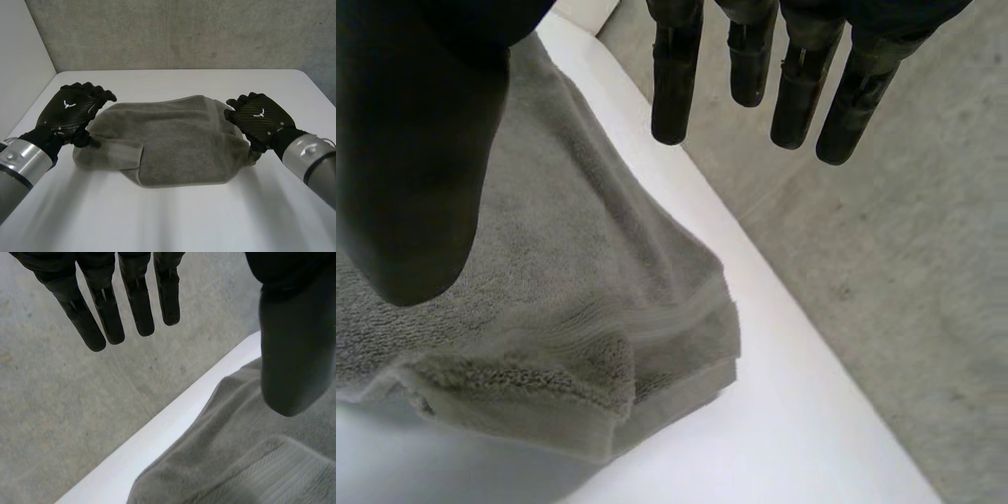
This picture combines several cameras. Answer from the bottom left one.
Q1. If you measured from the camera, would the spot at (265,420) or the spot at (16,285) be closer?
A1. The spot at (265,420).

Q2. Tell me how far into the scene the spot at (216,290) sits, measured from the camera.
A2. About 948 mm.

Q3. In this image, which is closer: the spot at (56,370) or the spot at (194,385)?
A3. The spot at (56,370).

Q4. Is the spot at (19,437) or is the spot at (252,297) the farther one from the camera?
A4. The spot at (252,297).

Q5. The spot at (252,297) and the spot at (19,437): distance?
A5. About 1145 mm.

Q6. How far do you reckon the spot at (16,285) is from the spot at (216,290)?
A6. About 763 mm.

